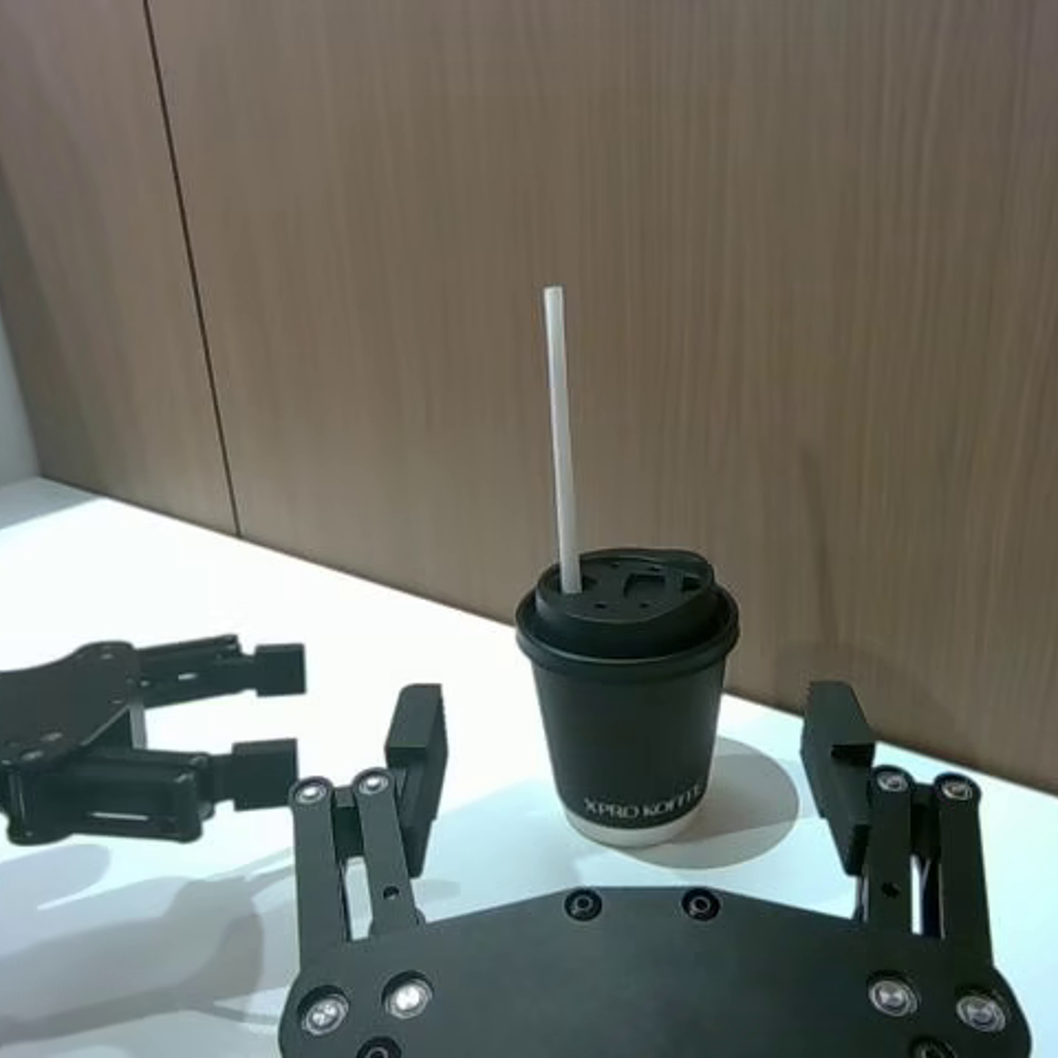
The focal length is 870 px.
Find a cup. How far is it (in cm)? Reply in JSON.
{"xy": [627, 655], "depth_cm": 32.0}
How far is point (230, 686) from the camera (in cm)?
31.8
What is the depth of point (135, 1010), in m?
0.298
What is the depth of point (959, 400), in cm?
35.5
